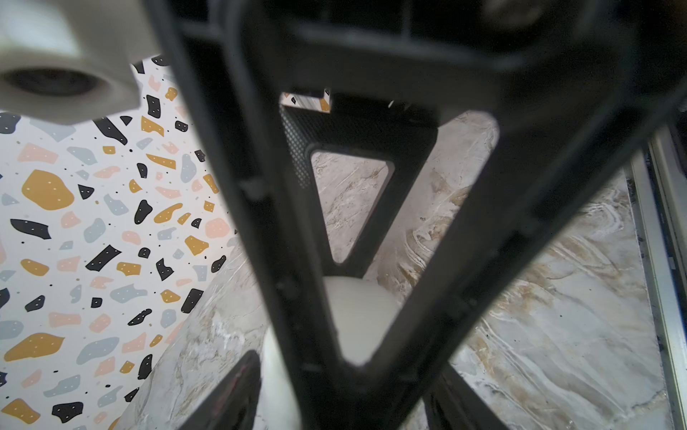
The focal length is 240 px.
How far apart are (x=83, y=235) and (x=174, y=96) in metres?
0.335

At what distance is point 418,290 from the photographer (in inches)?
1.59

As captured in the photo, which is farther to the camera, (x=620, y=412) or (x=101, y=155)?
(x=101, y=155)

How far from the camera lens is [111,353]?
0.487 metres

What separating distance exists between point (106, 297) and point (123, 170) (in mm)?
244

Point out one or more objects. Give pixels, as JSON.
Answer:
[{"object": "case", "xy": [357, 320]}]

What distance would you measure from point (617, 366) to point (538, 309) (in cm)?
5.6

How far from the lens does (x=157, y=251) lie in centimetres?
54.5

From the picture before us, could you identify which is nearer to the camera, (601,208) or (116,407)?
(601,208)

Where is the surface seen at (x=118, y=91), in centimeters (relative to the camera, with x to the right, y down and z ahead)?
(-6.8, -3.9, 7.4)

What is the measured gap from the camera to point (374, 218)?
104mm

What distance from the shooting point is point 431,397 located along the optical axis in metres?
0.081

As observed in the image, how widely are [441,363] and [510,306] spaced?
0.253m

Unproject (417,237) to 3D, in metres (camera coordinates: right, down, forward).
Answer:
(0.113, 0.015, 0.344)

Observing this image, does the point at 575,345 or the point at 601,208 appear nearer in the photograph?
the point at 575,345

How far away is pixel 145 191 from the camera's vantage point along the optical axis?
528 millimetres

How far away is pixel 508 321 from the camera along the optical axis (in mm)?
230

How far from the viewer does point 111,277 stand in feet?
1.602
